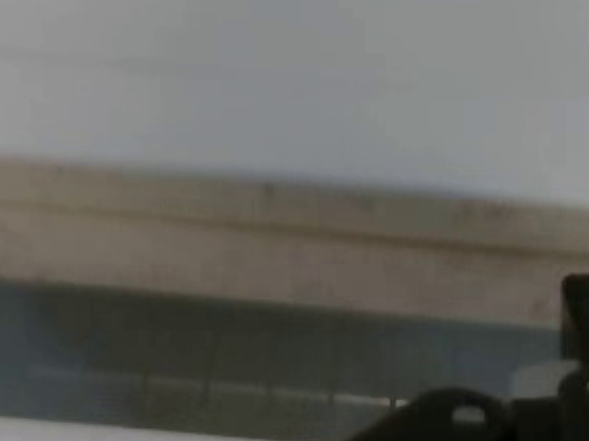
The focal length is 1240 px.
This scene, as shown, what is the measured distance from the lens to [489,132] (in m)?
0.224

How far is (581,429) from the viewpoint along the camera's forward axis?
125 millimetres

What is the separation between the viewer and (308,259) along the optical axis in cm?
24.3

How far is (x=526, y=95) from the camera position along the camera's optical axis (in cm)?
22.7

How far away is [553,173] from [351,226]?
0.039 meters

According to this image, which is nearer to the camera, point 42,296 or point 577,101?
point 577,101

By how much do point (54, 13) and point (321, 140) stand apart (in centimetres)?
5.8

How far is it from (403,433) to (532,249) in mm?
107

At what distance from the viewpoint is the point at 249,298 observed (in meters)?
0.258

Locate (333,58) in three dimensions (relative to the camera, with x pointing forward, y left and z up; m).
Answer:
(0.232, -0.007, 0.031)

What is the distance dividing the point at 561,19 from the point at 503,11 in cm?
1.1

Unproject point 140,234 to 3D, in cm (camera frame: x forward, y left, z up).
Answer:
(24.3, 2.9, -0.3)

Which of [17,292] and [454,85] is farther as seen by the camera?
[17,292]

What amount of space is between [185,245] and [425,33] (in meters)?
0.062

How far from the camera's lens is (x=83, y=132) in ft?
0.747

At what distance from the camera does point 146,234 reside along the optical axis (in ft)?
0.795

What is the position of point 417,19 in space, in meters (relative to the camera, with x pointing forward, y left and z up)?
(0.236, -0.024, 0.039)

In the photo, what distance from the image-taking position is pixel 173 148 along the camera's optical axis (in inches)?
8.88

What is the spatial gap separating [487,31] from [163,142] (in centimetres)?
6.5

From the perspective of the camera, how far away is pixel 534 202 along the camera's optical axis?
0.719 ft

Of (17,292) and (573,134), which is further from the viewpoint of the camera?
(17,292)
